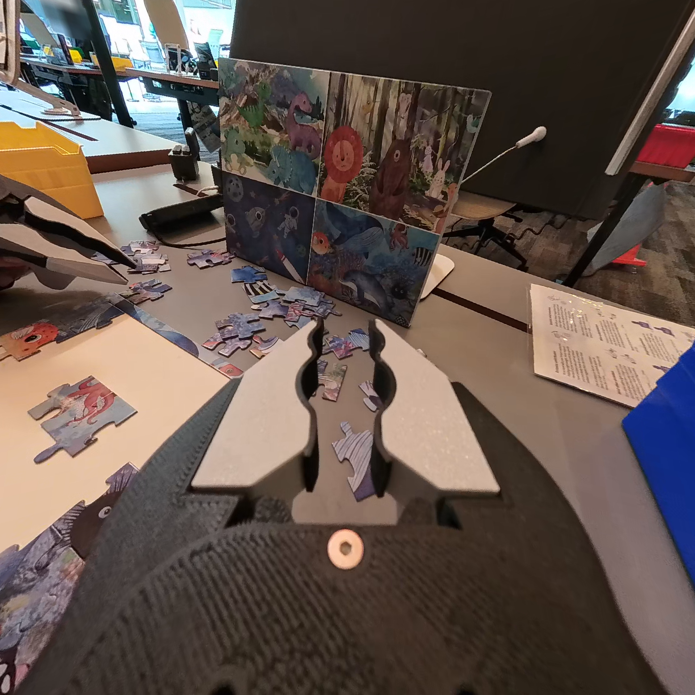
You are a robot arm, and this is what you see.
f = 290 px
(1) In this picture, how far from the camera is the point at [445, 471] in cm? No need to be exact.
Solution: 7 centimeters
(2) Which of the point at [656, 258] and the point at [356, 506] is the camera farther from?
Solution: the point at [656, 258]
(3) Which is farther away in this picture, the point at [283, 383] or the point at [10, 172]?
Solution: the point at [10, 172]
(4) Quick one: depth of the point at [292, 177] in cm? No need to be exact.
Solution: 34 centimeters
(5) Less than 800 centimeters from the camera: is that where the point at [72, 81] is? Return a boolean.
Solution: true
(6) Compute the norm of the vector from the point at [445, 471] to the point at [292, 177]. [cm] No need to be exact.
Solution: 37 centimeters
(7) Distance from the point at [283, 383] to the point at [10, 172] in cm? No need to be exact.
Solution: 59 centimeters
